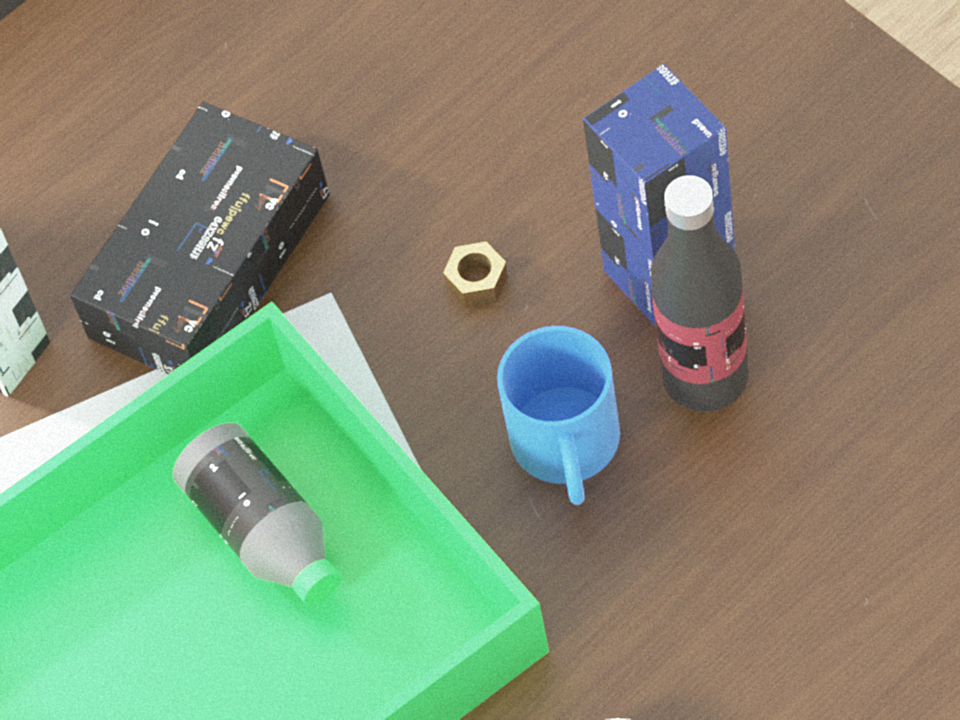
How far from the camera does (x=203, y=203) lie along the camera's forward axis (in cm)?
231.1

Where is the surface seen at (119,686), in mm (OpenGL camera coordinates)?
(-242, -219, -2197)

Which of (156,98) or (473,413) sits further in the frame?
(156,98)

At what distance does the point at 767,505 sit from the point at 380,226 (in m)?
0.360

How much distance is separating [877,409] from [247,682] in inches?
18.46

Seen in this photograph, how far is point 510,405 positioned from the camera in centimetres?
218.0

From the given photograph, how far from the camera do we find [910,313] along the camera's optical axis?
7.475 feet

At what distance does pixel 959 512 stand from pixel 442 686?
1.228 ft

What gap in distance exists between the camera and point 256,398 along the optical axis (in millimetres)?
2296

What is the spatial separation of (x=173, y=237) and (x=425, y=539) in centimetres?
28.4

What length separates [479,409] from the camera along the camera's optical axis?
2277mm

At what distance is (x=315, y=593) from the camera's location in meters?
2.181

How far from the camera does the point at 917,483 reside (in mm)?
2213

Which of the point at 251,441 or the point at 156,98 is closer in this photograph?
the point at 251,441

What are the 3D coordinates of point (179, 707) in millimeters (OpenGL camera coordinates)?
(-201, -232, -2184)

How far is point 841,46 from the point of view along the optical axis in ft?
7.858

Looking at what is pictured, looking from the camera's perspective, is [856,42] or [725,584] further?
[856,42]
